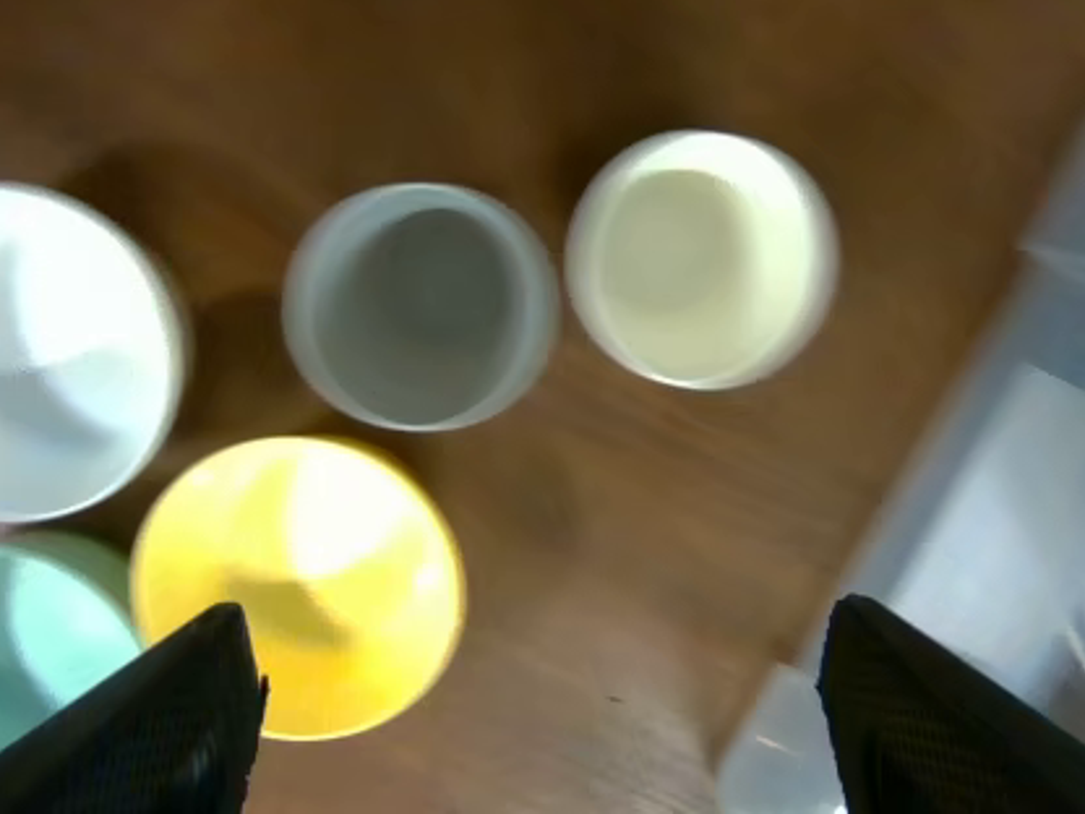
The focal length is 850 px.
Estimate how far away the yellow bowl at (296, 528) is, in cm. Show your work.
Physical size: about 12.3 cm
Opposite edges: (178, 479), (433, 682)
Apparent size = sqrt((433 - 178)^2 + (682 - 479)^2) = 326 px
Depth = focal length * physical size / apparent size = 850 * 12.3 / 326 = 32.1 cm
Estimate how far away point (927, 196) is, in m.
0.346
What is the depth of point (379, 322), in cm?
32.9
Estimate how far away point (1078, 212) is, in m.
0.348
